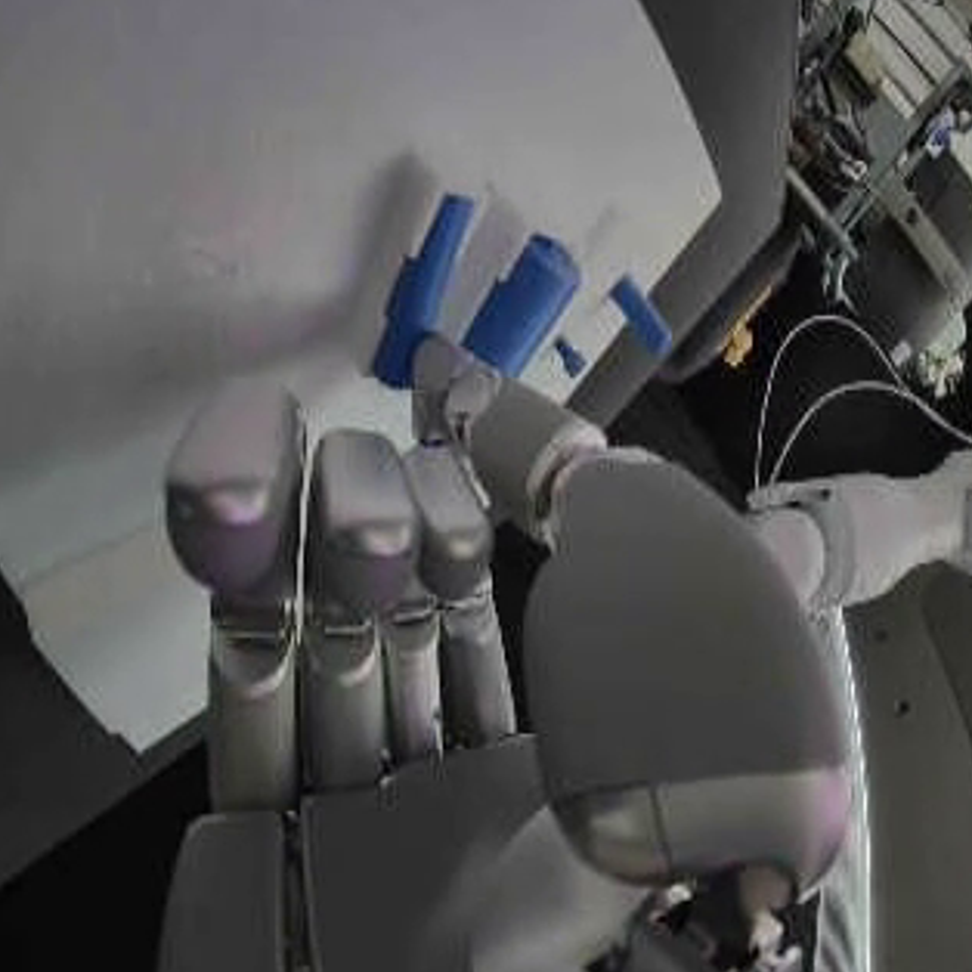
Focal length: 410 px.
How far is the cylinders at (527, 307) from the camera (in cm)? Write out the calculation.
True size ≈ 2.4 cm
Edges: (496, 284), (555, 328)
Size in the image = √((555 − 496)² + (328 − 284)²) = 74 px
Distance from the camera = focal length × true size / size in the image = 410 × 2.4 / 74 = 13.3 cm
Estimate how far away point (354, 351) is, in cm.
13.0
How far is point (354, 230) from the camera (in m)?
0.096
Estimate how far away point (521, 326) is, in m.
0.136
